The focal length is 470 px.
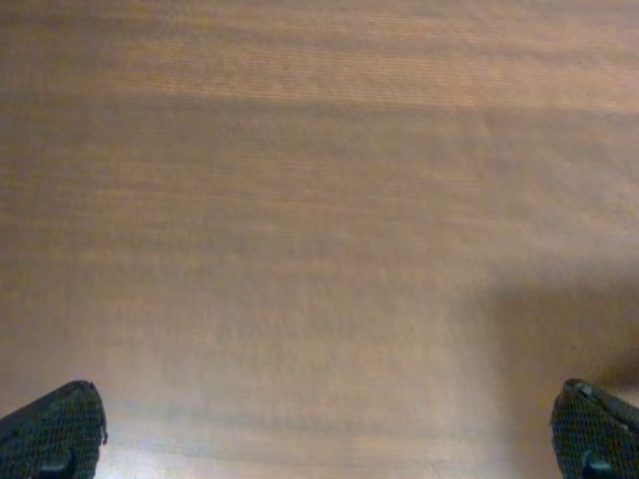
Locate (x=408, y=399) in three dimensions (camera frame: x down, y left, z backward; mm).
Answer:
(114, -63, -329)

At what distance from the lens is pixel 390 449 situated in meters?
0.328

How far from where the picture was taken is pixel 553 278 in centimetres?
32.2

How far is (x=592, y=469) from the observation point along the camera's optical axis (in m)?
0.081

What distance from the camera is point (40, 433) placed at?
77 millimetres

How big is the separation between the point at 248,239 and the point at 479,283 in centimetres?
17.0

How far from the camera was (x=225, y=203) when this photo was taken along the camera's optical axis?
348 millimetres

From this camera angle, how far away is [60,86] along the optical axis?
0.367 metres

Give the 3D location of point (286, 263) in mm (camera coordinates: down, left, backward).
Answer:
(18, 24, -342)

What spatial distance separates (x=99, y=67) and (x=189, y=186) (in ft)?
0.394

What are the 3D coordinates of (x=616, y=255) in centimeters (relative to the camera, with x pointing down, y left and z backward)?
(1.1, -20.9, -31.8)

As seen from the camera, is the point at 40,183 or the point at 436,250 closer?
the point at 436,250

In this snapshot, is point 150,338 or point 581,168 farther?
point 150,338

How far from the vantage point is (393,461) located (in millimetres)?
328

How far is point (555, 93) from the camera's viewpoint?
328mm

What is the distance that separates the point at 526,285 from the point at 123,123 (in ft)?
1.060

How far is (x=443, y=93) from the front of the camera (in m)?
0.336

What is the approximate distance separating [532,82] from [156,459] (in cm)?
39.0

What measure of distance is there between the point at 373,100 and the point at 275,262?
139mm
